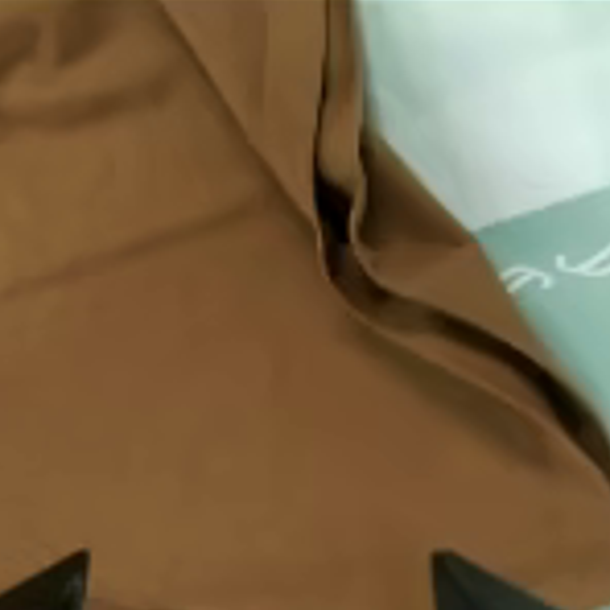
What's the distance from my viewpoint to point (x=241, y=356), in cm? Somewhere near 35 centimetres.
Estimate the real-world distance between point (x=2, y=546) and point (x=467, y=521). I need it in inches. Approximately 9 inches.
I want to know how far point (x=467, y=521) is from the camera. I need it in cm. Maybe 30 centimetres.
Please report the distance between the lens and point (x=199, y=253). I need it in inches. Roughly 14 inches from the viewpoint.
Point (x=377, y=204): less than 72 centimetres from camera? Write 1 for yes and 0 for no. 1
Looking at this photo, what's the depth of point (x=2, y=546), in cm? I'd say 40 centimetres.
